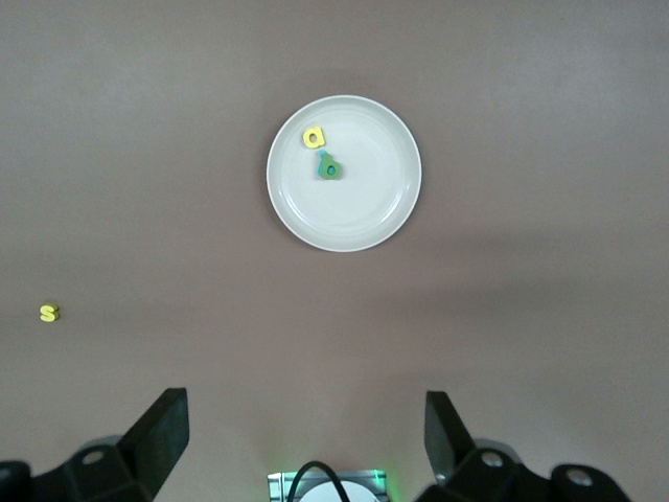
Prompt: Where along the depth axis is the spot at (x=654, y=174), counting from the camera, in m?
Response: I'd say 0.556 m.

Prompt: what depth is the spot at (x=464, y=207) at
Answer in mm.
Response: Roughly 559 mm.

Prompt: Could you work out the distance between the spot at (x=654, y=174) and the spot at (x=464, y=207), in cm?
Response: About 26.9 cm apart.

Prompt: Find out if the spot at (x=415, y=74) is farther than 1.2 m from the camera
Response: no

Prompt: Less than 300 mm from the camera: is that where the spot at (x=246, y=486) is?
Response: no

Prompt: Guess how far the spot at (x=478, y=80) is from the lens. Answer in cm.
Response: It's 51.7 cm away.

